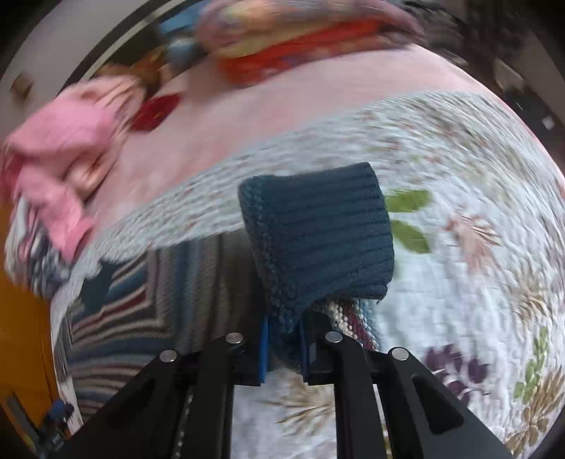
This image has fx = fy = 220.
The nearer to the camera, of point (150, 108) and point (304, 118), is point (304, 118).
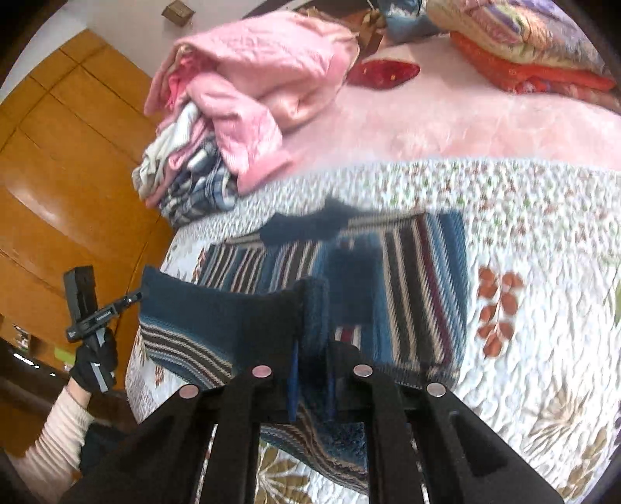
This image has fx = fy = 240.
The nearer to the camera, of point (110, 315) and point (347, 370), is point (347, 370).
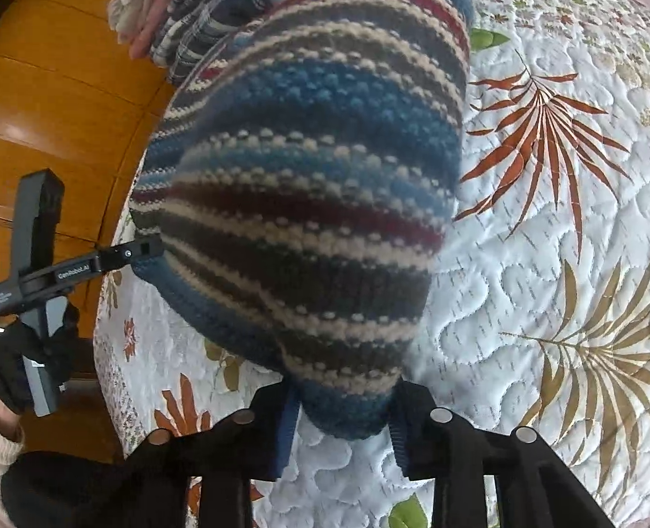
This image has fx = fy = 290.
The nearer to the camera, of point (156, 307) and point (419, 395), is point (419, 395).
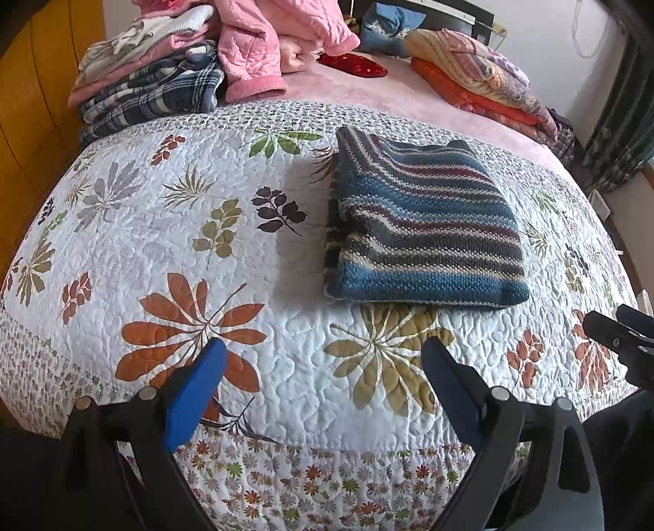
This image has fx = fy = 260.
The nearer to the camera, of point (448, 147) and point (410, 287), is point (410, 287).
